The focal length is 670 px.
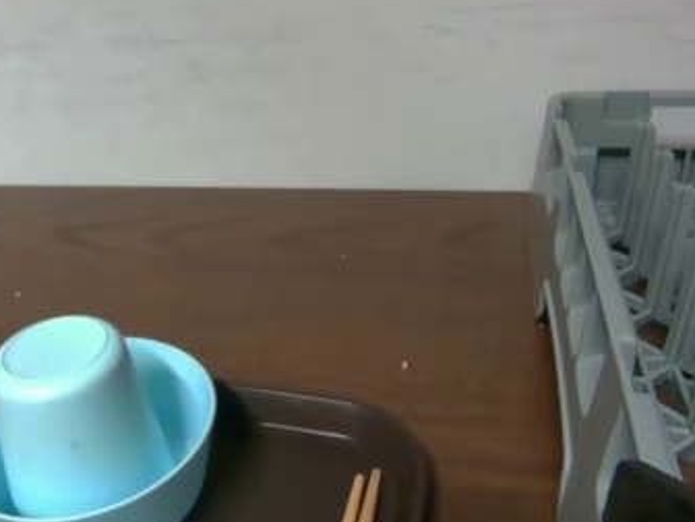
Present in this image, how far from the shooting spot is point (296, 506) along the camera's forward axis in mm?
305

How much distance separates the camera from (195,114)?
0.613m

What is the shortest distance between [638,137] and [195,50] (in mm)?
363

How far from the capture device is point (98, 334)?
0.270 meters

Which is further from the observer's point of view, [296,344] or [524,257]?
[524,257]

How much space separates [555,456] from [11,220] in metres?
0.503

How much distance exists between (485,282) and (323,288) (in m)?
0.112

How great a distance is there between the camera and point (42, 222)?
587mm

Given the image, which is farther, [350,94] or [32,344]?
[350,94]

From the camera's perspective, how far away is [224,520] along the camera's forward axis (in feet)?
0.975

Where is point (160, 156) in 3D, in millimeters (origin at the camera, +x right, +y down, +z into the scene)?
(-183, -102, 638)

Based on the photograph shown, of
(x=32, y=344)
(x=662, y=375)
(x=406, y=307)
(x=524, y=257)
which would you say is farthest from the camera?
(x=524, y=257)

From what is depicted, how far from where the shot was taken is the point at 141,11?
571mm

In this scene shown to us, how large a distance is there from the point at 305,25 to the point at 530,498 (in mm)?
412

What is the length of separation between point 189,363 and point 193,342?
0.107m

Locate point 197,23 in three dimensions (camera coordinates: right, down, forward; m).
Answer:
(-0.130, -0.205, 0.573)

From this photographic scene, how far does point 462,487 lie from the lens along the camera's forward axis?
12.59 inches

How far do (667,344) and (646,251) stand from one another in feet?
0.324

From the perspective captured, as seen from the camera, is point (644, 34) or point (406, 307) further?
point (644, 34)

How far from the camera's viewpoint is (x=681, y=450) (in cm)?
32.4

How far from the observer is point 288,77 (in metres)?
0.589

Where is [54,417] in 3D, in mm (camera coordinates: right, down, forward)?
(-113, 60, 246)

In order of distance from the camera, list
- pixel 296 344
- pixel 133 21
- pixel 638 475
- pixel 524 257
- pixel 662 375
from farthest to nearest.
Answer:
pixel 133 21 > pixel 524 257 > pixel 296 344 > pixel 662 375 > pixel 638 475
